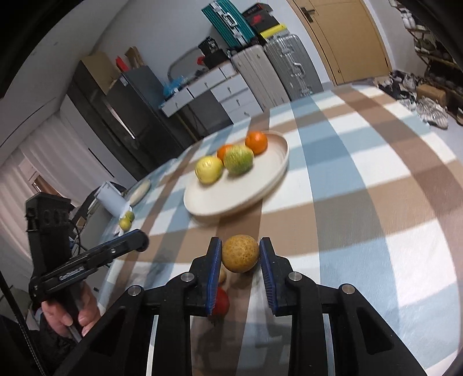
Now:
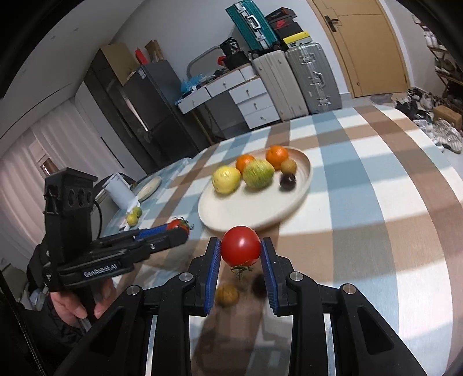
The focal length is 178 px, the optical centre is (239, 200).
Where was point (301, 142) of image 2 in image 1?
[280, 127]
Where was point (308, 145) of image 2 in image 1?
[286, 129]
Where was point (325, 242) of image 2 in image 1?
[307, 214]
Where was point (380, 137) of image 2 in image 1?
[357, 113]
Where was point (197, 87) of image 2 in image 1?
[179, 89]
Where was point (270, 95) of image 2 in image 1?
[251, 90]
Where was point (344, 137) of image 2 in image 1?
[322, 117]
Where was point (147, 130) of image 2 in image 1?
[133, 137]
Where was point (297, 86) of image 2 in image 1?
[278, 79]
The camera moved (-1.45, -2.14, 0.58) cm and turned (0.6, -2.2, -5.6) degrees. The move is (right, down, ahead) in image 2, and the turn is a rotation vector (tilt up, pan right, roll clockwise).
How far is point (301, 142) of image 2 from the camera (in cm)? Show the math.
Same point in image 1: (280, 127)
Lens distortion: too large to triangulate
Estimated depth ≈ 35.6 cm
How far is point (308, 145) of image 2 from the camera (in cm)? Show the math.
Same point in image 1: (286, 129)
Lens distortion: too large to triangulate
Estimated depth ≈ 33.1 cm
